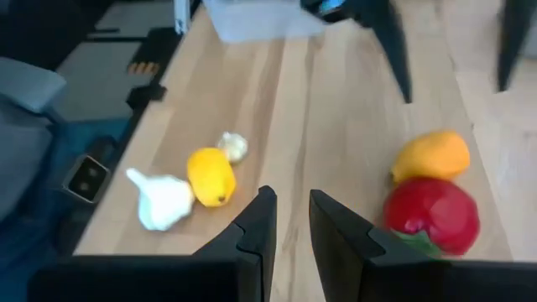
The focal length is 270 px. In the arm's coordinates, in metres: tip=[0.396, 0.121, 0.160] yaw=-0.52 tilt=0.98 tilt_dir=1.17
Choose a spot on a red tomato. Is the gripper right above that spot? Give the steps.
Red tomato: at (430, 208)
Spot straight below the gripper: (313, 279)
Offset right in the picture ~ 0.094 m
Offset up in the picture ~ 0.037 m
Picture right, in the arm's axes = (cos(yaw), sin(yaw)) = (cos(-0.52), sin(-0.52)) = (0.868, -0.497)
Picture up, in the arm's axes = (-sin(yaw), cos(yaw)) = (0.497, 0.868)
Move = offset right * picture right + offset up * picture up = 0.094 * (0.868, -0.497) + 0.037 * (0.497, 0.868) = (0.100, -0.015) m
Target = tip + move = (0.396, 0.121) + (0.100, -0.015) = (0.496, 0.106) m
Distance to move = sqrt(0.100**2 + (-0.015)**2) = 0.101 m
Lined up (within 0.02 m)? 0.101 >= 0.02, so no
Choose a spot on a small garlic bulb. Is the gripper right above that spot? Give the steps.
Small garlic bulb: at (232, 145)
Spot straight below the gripper: (313, 279)
Offset right in the picture ~ -0.079 m
Offset up in the picture ~ 0.137 m
Picture right, in the arm's axes = (cos(yaw), sin(yaw)) = (cos(-0.52), sin(-0.52)) = (0.868, -0.497)
Picture up, in the arm's axes = (-sin(yaw), cos(yaw)) = (0.497, 0.868)
Move = offset right * picture right + offset up * picture up = -0.079 * (0.868, -0.497) + 0.137 * (0.497, 0.868) = (0.000, 0.158) m
Target = tip + move = (0.396, 0.121) + (0.000, 0.158) = (0.396, 0.279) m
Distance to move = sqrt(0.000**2 + 0.158**2) = 0.158 m
Lined up (within 0.02 m)? 0.158 >= 0.02, so no
